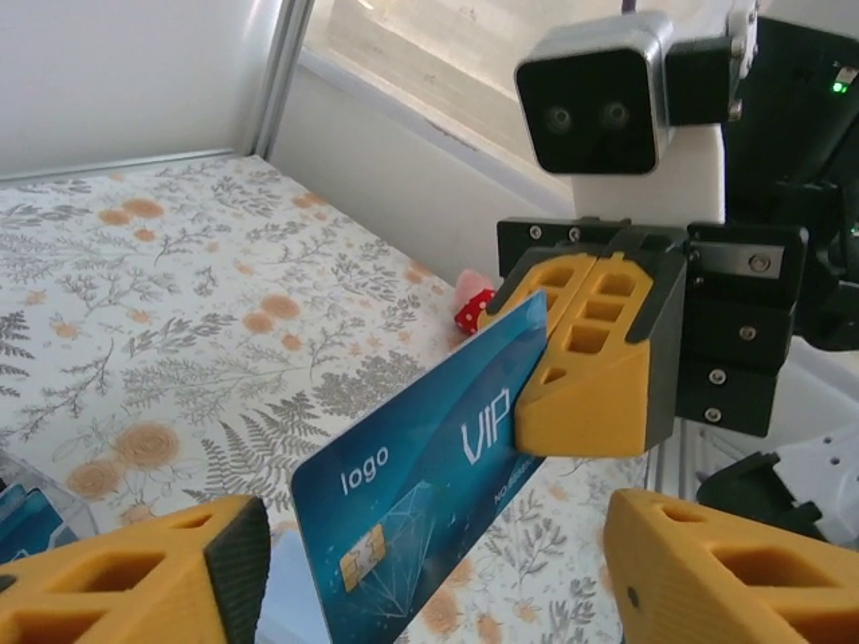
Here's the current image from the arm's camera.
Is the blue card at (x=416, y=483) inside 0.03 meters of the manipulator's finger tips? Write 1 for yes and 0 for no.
1

